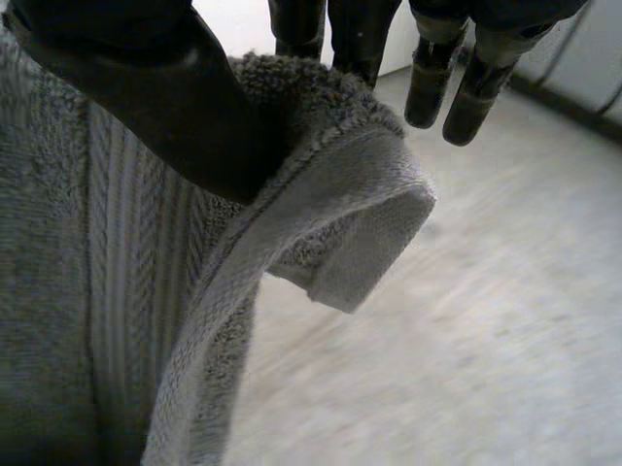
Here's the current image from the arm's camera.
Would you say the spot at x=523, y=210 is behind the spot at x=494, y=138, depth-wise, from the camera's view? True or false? false
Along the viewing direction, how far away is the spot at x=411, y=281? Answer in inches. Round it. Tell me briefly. 30 inches or so.
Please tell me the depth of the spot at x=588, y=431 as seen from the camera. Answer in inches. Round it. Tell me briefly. The depth is 23 inches.
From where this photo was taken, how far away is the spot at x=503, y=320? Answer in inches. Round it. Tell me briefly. 28 inches or so.
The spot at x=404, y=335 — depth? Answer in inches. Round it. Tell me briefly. The camera is 27 inches from the spot at x=404, y=335.
